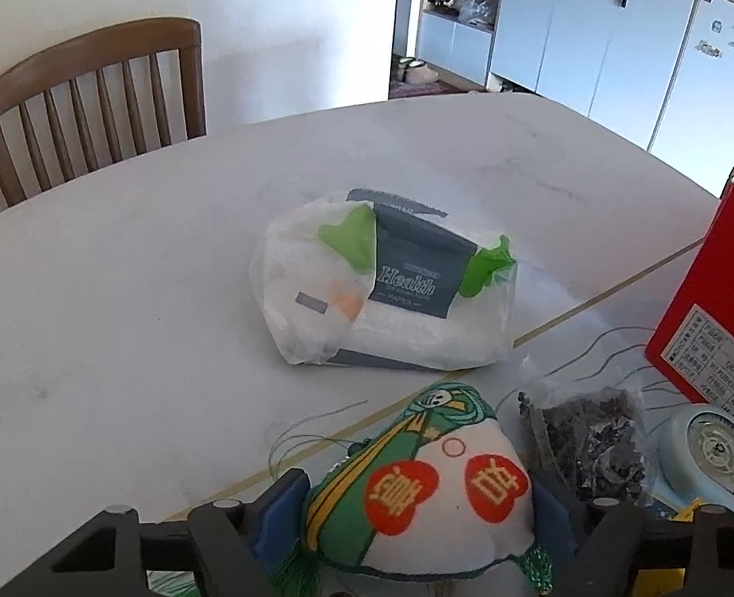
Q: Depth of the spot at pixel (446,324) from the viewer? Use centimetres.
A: approximately 21.0 centimetres
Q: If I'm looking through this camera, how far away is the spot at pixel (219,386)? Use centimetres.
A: approximately 20.5 centimetres
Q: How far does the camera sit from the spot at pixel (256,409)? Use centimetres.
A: approximately 19.7 centimetres
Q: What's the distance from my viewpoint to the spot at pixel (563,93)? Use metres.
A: approximately 2.060 metres
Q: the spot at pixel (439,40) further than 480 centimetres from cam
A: no
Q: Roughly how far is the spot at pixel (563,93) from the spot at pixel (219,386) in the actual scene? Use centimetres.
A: approximately 233.2 centimetres
